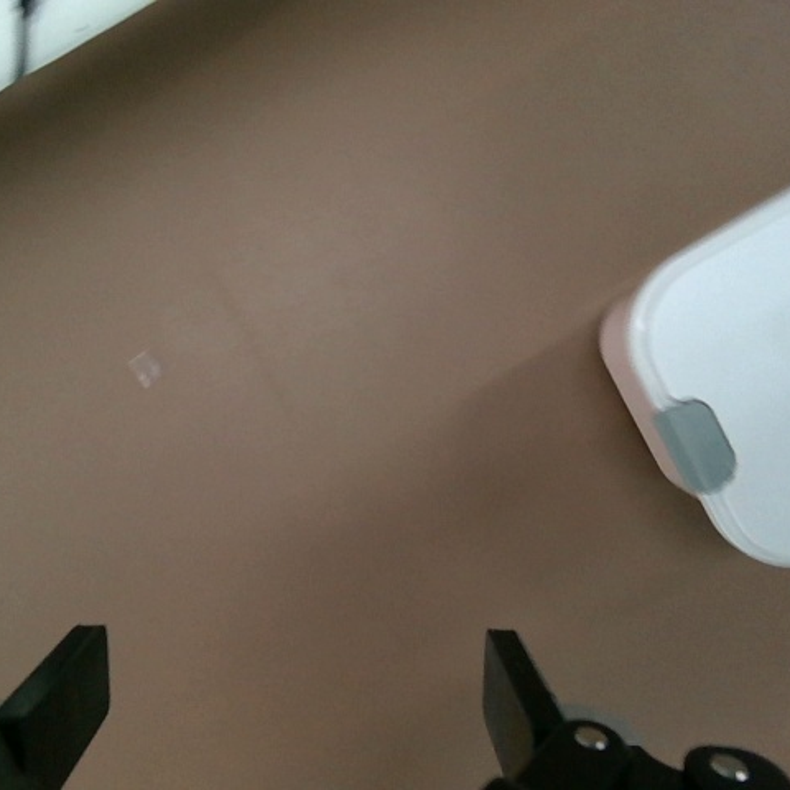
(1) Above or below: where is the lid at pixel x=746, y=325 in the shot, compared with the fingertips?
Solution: above
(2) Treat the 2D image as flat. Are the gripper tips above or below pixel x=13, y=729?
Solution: above
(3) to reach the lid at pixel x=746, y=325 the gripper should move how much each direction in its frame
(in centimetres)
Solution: 28.0 centimetres to the right / 9.1 centimetres up / 26.5 centimetres forward
